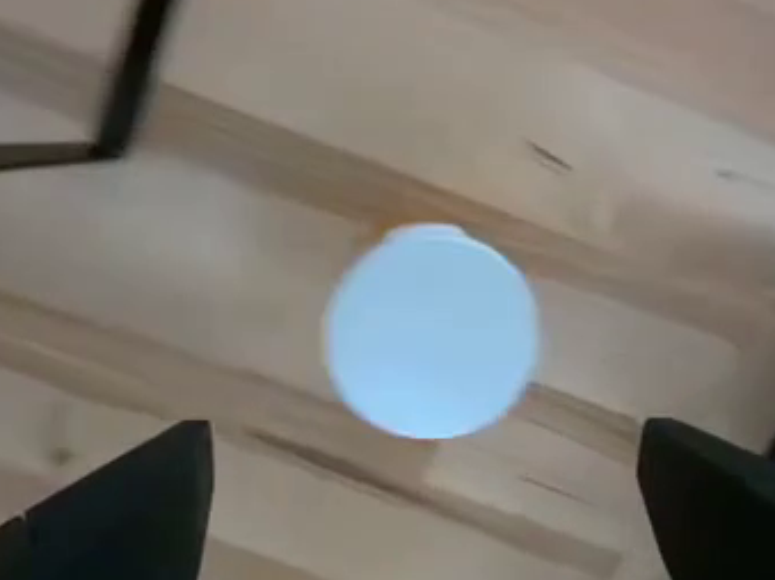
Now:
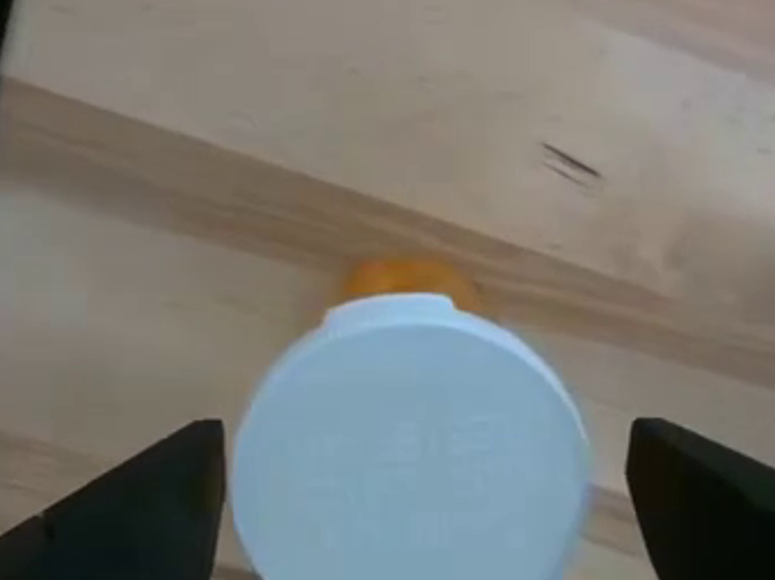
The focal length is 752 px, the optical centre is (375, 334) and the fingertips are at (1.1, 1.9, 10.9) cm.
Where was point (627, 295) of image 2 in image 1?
[586, 253]
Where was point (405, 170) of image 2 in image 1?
[435, 158]
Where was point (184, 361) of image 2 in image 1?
[276, 288]
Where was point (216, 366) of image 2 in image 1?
[298, 292]
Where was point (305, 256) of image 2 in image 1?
[364, 216]
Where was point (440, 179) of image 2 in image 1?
[457, 165]
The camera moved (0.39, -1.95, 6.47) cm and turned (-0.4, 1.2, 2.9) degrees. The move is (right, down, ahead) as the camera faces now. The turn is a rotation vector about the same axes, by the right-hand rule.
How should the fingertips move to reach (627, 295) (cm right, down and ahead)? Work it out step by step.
In image 1: (586, 253)
Lens distortion: small
Without the rotation = (586, 253) rotated by (0.4, -1.2, -2.9) degrees = (565, 238)
Disparity in x = 565 − 627 = -62 px
Pixels from centre = 565 − 375 = 190 px
Depth = (focal length × move right − pixels from centre × move ahead) ÷ disparity = (752 × 0.39 − 190 × 6.47) ÷ (-62) = (293.28 − 1229.3) ÷ (-62) = -936.02 ÷ (-62) = 15.1 cm
Right of the camera = (x − centre x) × depth ÷ focal length = (627 − 375) × 15.1 ÷ 752 = 5.1 cm
Down from the camera = (y − centre y) × depth ÷ focal length = (295 − 334) × 15.1 ÷ 752 = -0.8 cm
From the fingertips = (right, down, depth) − fingertips = (5.1, -0.8, 15.1) − (1.1, 1.9, 10.9) = (4.0, -2.7, 4.2) cm
Is that point where the fingertips would close? no
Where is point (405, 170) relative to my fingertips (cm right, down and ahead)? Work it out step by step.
In image 1: (435, 158)
Lens distortion: small
Without the rotation = (435, 158) rotated by (0.4, -1.2, -2.9) degrees = (410, 150)
Disparity in y = 150 − 170 = -20 px
Pixels from centre = 150 − 334 = -184 px
Depth = (focal length × move down − pixels from centre × move ahead) ÷ disparity = (752 × (-1.95) − (-184) × 6.47) ÷ (-20) = (-1466.4 − (-1190.48)) ÷ (-20) = -275.92 ÷ (-20) = 13.8 cm
Right of the camera = (x − centre x) × depth ÷ focal length = (405 − 375) × 13.8 ÷ 752 = 0.6 cm
Down from the camera = (y − centre y) × depth ÷ focal length = (170 − 334) × 13.8 ÷ 752 = -3.0 cm
From the fingertips = (right, down, depth) − fingertips = (0.6, -3.0, 13.8) − (1.1, 1.9, 10.9) = (-0.5, -4.9, 2.9) cm
Is that point where the fingertips would close? no
